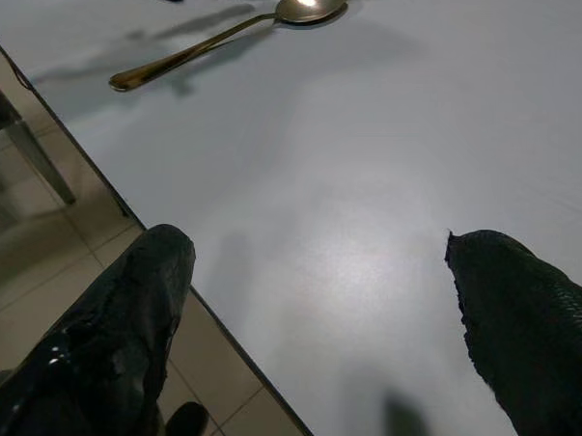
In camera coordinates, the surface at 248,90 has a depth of 25.4 cm.
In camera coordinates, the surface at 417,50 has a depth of 25.9 cm.
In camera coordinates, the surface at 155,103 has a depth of 25.8 cm.
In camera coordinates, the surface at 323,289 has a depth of 17.4 cm.
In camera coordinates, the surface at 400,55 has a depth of 25.8 cm.
